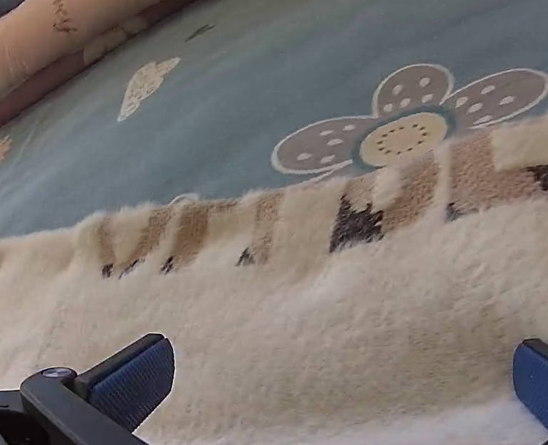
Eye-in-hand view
Question: Give the depth of point (366, 213) relative to the camera. (Unit: centimetres)
Answer: 21.3

Question: Which is the more faraway one, point (183, 254) or point (237, 91)?
Answer: point (237, 91)

Question: What distance is point (292, 383) from the camera at (centimetres)?
Answer: 16.6

